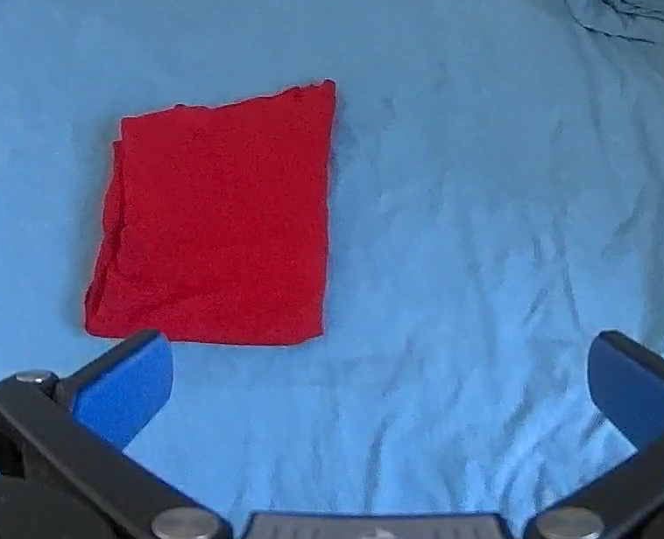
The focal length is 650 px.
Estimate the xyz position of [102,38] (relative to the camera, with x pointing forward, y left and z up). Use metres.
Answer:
(0.813, 0.319, 0.308)

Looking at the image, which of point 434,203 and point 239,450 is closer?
point 239,450

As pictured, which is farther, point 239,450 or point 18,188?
point 18,188

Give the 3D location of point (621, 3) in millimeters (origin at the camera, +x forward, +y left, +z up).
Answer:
(744, -378, 344)

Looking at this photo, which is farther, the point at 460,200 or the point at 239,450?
the point at 460,200

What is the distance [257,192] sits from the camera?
0.69 meters

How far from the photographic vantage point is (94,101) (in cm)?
75.9

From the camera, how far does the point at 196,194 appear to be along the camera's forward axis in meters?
0.69

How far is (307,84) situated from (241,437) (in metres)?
0.43

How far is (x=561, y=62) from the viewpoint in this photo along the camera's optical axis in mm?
779

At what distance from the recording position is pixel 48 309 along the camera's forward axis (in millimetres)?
626

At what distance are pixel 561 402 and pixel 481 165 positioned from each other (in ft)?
0.92

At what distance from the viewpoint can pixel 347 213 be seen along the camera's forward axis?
682 mm

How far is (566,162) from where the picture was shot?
714 millimetres

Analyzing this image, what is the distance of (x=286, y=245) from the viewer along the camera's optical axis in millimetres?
661

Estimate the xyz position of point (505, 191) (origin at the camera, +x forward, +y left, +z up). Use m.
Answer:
(0.695, -0.190, 0.085)

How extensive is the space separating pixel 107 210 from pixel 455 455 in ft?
1.41

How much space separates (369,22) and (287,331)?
445mm

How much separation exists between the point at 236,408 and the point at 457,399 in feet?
0.66

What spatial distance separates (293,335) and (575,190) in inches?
13.88

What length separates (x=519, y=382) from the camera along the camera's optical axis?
59.4cm
